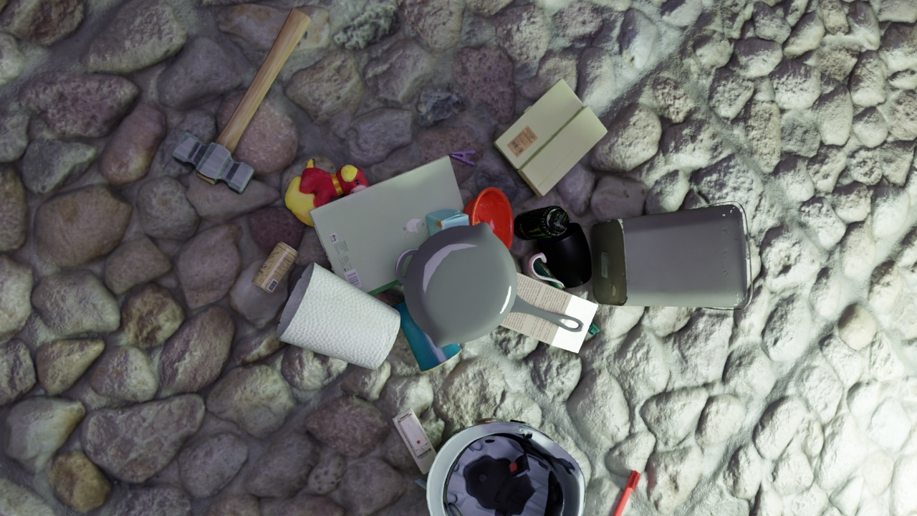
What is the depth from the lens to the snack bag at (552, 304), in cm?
116.6
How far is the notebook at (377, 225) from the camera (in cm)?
110.8
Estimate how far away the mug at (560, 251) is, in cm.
118.5
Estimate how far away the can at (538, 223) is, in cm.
114.5
